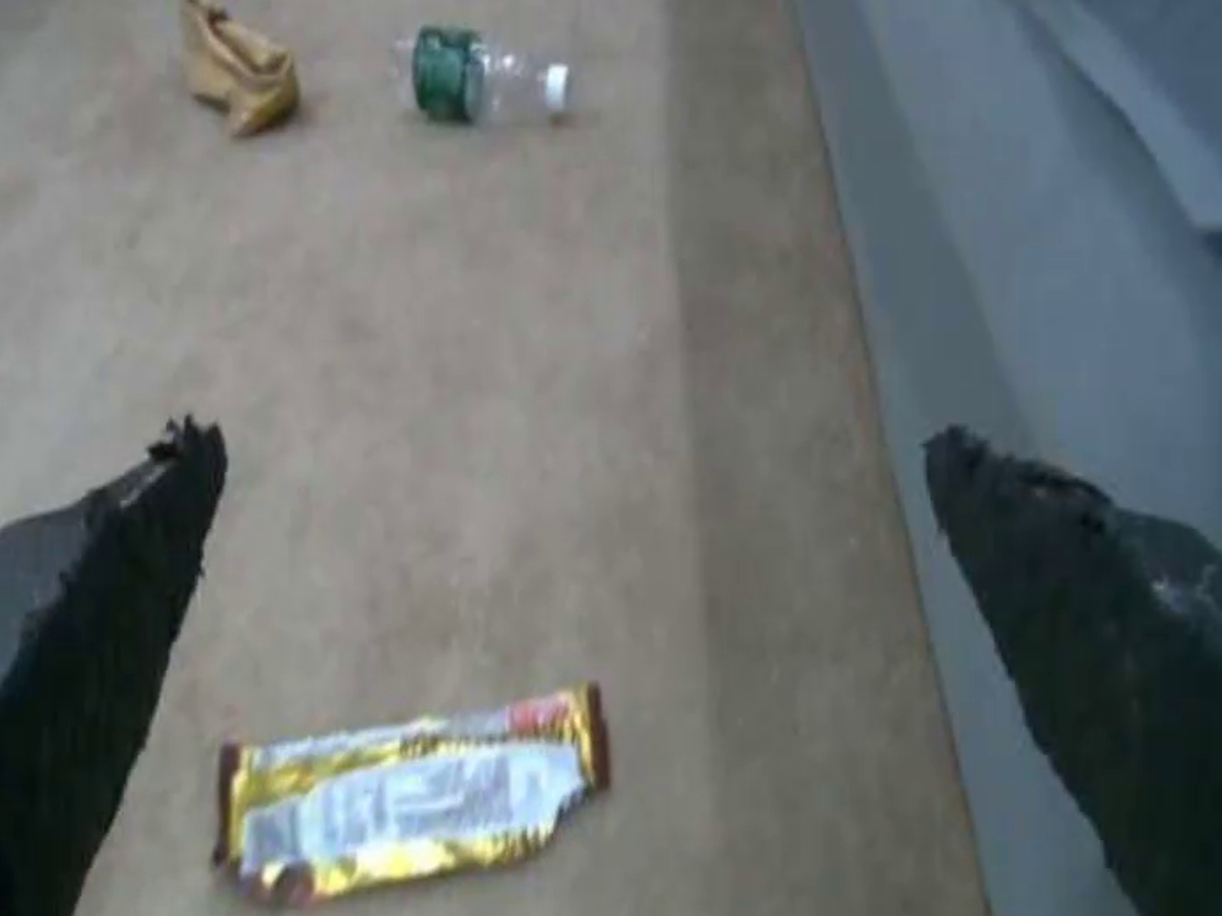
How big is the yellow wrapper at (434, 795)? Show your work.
True size ~ 20.4 cm
Endpoints: (220, 831), (610, 767)
Size in the image = sqrt((610 - 220)**2 + (831 - 767)**2) = 395 px
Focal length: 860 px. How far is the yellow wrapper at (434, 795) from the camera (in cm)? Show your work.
Distance from the camera = focal length * true size / size in the image = 860 * 20.4 / 395 = 44.4 cm
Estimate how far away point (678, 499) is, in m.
0.546
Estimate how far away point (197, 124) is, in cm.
90.3
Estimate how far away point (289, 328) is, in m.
0.689
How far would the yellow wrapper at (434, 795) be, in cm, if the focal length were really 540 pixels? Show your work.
Distance from the camera = focal length * true size / size in the image = 540 * 20.4 / 395 = 27.9 cm
